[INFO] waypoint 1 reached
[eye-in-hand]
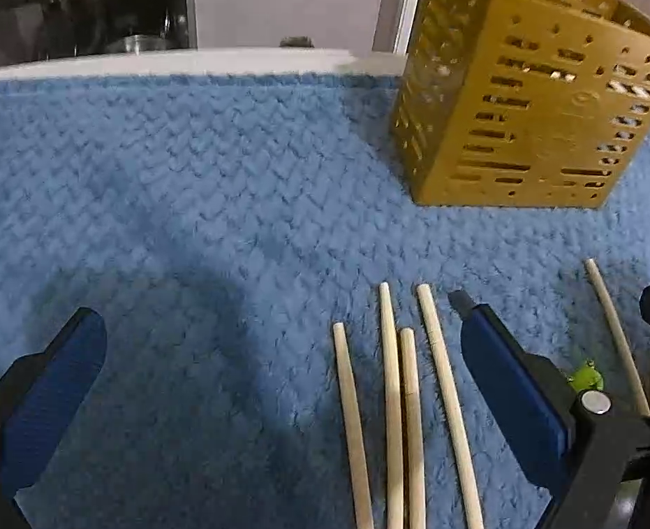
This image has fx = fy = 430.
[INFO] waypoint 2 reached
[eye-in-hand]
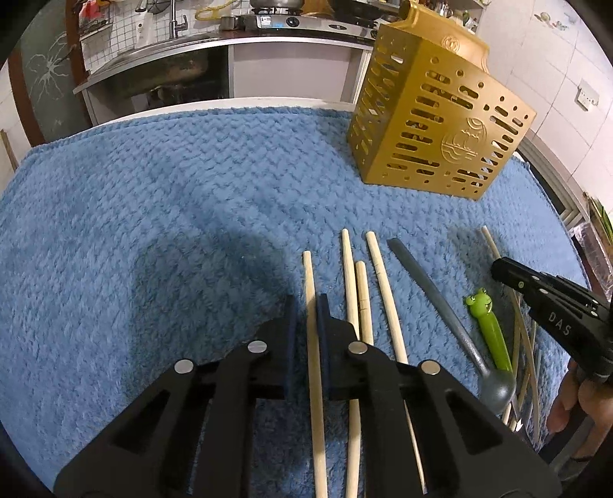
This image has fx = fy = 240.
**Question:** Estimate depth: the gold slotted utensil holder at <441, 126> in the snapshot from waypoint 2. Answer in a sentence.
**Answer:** In camera coordinates, the gold slotted utensil holder at <441, 126> in the snapshot from waypoint 2 has a depth of 0.141 m.

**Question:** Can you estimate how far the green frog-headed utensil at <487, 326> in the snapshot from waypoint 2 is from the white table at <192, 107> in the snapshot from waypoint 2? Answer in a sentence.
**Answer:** The real-world distance between the white table at <192, 107> in the snapshot from waypoint 2 and the green frog-headed utensil at <487, 326> in the snapshot from waypoint 2 is approximately 0.367 m.

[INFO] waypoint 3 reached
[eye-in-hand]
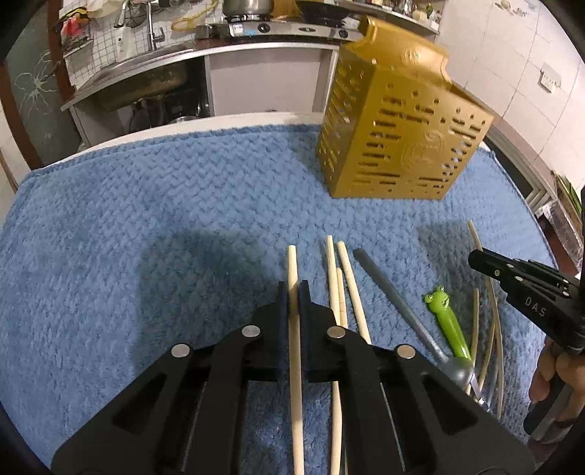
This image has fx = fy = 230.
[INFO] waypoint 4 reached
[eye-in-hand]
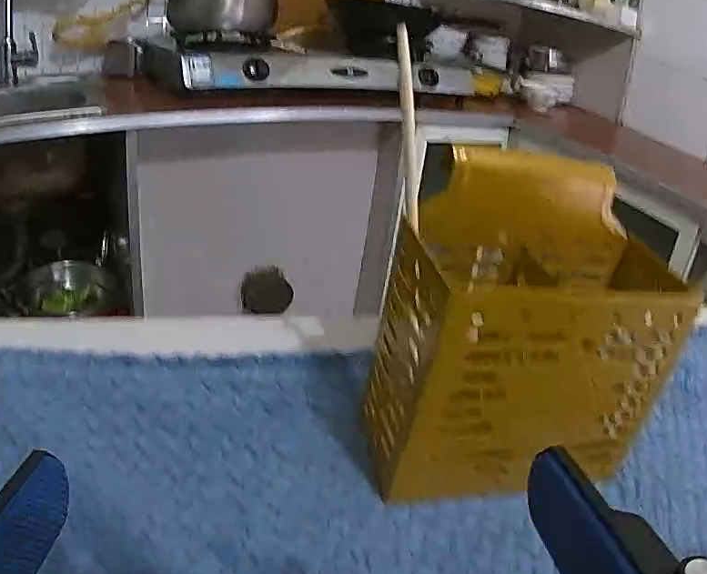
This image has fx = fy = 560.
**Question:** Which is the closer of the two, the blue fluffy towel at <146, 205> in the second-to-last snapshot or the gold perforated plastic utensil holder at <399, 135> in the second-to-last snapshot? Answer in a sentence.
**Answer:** Between the blue fluffy towel at <146, 205> in the second-to-last snapshot and the gold perforated plastic utensil holder at <399, 135> in the second-to-last snapshot, the one that comes first in depth is the gold perforated plastic utensil holder.

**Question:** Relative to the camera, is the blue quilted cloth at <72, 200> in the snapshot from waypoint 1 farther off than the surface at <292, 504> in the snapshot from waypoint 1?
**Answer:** yes

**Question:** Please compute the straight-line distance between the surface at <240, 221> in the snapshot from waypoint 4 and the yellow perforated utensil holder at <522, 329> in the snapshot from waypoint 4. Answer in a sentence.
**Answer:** The vector from the surface at <240, 221> in the snapshot from waypoint 4 to the yellow perforated utensil holder at <522, 329> in the snapshot from waypoint 4 has a length of 0.983 m.

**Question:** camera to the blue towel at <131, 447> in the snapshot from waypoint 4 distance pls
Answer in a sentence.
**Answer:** The depth of the blue towel at <131, 447> in the snapshot from waypoint 4 is 0.275 m.

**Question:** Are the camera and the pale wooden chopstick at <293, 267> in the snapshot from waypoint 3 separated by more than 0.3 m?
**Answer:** no

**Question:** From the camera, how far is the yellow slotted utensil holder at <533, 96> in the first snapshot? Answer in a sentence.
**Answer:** The distance between the lens and the yellow slotted utensil holder at <533, 96> in the first snapshot is 0.181 m.

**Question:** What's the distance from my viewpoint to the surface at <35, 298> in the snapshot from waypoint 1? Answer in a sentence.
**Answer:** The depth at the surface at <35, 298> in the snapshot from waypoint 1 is 0.171 m.

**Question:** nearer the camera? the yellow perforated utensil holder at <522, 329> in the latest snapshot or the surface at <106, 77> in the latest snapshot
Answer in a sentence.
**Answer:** Weighing the yellow perforated utensil holder at <522, 329> in the latest snapshot against the surface at <106, 77> in the latest snapshot for camera distance, the nearer is the yellow perforated utensil holder at <522, 329> in the latest snapshot.

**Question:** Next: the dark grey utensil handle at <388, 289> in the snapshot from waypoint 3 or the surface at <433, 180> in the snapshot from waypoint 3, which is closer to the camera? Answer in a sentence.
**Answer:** Of the dark grey utensil handle at <388, 289> in the snapshot from waypoint 3 and the surface at <433, 180> in the snapshot from waypoint 3, the one in front from the camera's view is the dark grey utensil handle at <388, 289> in the snapshot from waypoint 3.

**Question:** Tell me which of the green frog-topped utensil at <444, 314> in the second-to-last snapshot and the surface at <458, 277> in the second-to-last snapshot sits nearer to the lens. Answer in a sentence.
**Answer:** Of the two, the green frog-topped utensil at <444, 314> in the second-to-last snapshot and the surface at <458, 277> in the second-to-last snapshot, the one nearest the camera is the green frog-topped utensil at <444, 314> in the second-to-last snapshot.

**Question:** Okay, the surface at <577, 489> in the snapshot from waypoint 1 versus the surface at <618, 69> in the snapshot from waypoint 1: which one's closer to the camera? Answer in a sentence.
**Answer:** Of the surface at <577, 489> in the snapshot from waypoint 1 and the surface at <618, 69> in the snapshot from waypoint 1, the one in front from the camera's view is the surface at <577, 489> in the snapshot from waypoint 1.

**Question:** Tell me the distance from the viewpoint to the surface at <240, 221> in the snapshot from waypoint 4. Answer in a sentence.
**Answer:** The camera sees the surface at <240, 221> in the snapshot from waypoint 4 at a depth of 1.150 m.

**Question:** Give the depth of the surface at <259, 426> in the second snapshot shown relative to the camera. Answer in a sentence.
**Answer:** The estimated depth of the surface at <259, 426> in the second snapshot shown from the camera is 0.090 m.

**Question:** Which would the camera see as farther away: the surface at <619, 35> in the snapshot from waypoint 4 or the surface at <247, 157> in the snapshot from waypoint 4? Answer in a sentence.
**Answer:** Out of the surface at <619, 35> in the snapshot from waypoint 4 and the surface at <247, 157> in the snapshot from waypoint 4, the one further from the camera is the surface at <619, 35> in the snapshot from waypoint 4.

